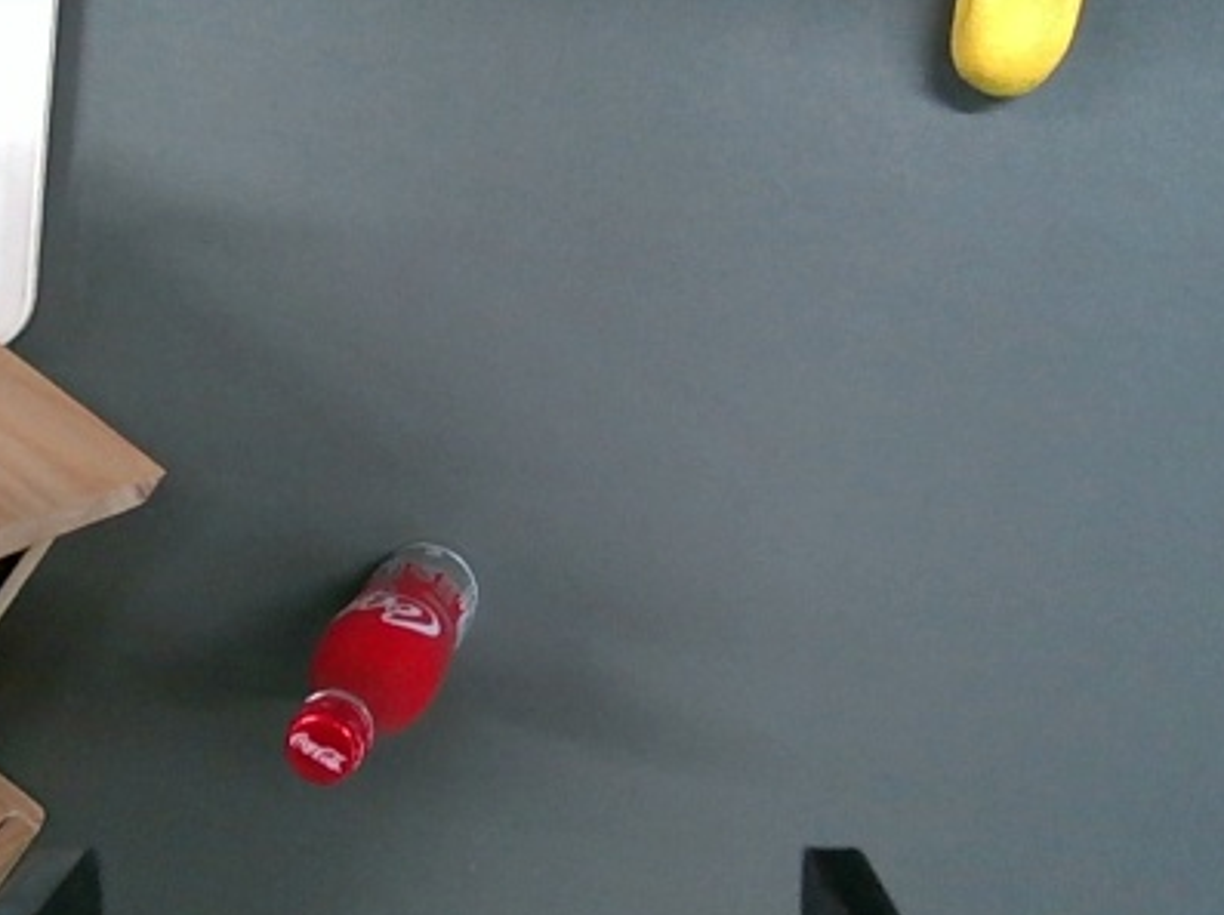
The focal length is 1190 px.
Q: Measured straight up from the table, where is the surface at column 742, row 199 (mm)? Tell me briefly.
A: Its height is 0 mm.
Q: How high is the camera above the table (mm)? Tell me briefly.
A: It's 571 mm up.
